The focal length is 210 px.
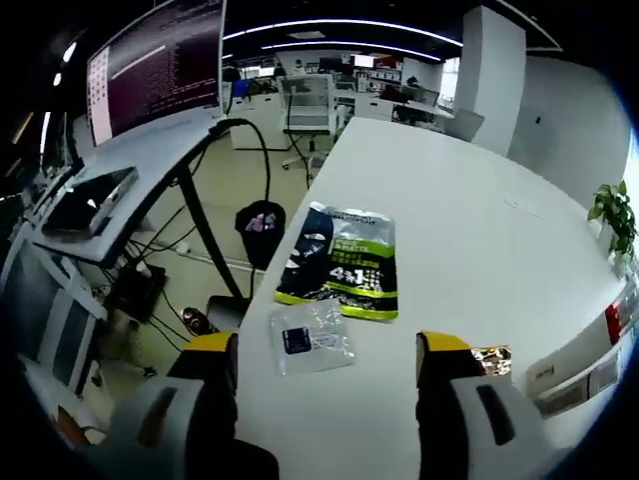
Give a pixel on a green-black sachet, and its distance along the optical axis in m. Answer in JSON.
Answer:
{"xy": [339, 262], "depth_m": 0.227}

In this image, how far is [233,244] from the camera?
4.254 feet

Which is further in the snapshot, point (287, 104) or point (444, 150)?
point (287, 104)

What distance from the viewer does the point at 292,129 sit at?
64.52 inches

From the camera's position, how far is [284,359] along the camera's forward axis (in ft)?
0.502

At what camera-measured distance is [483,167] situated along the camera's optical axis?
52.0cm

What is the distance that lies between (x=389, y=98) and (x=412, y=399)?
2.485 metres

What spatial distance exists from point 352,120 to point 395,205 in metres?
0.645

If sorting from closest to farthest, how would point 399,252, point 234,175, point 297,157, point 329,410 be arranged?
1. point 329,410
2. point 399,252
3. point 234,175
4. point 297,157

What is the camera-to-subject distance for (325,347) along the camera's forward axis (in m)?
0.161

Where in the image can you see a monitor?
[150,64]

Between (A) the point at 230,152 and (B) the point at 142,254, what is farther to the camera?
(A) the point at 230,152

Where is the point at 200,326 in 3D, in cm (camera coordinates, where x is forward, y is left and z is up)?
(56.7, 40.6, -28.4)

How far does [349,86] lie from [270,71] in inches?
64.86

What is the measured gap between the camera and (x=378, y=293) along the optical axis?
0.199 meters

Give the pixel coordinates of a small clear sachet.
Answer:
(313,338)

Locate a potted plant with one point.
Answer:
[613,215]

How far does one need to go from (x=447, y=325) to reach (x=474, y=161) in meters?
0.650

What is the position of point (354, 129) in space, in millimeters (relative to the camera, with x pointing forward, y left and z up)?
(655, -110, 384)

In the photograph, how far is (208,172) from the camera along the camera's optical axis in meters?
2.091

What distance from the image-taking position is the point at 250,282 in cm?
109.3
